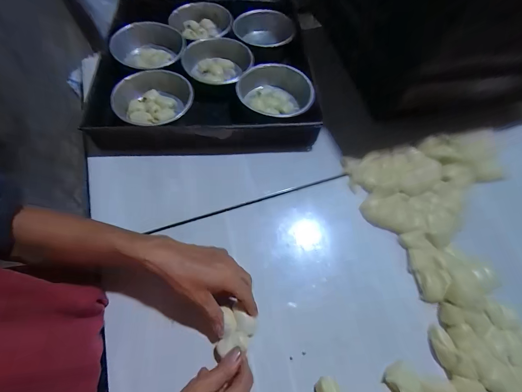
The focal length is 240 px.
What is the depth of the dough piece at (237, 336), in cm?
34.0
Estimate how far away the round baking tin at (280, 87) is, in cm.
53.0
